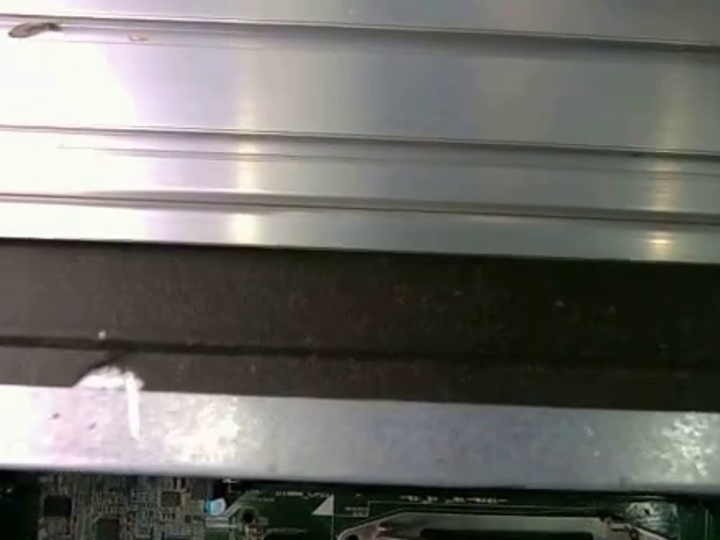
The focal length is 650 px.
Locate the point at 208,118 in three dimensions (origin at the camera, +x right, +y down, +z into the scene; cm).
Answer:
(-5.4, -5.4, 24.0)

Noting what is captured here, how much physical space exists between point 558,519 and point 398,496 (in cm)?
5.0

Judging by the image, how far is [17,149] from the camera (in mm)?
246

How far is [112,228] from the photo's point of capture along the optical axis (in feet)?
0.805

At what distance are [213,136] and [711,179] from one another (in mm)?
181

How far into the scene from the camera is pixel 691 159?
224 millimetres

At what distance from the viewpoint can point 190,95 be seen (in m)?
0.240

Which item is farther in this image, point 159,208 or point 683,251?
point 159,208

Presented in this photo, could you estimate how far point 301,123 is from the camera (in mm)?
237

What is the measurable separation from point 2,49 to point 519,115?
0.613 feet

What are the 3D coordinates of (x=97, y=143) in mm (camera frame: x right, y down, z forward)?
(-94, -46, 244)

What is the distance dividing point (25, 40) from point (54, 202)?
5.9cm

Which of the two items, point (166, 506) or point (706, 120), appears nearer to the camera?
point (166, 506)

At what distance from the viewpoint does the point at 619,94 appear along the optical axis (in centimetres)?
22.6

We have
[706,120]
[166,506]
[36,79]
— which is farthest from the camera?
[36,79]

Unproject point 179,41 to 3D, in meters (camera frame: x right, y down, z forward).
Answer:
(-0.064, -0.082, 0.239)

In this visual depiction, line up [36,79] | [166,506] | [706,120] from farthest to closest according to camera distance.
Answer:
[36,79] > [706,120] > [166,506]

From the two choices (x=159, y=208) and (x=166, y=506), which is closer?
(x=166, y=506)

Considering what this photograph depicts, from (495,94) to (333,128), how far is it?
2.34 inches

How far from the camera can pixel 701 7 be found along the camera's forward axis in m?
0.223

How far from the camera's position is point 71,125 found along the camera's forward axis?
0.244 metres

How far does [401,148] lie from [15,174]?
0.460ft

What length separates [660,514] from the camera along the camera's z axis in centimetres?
18.9
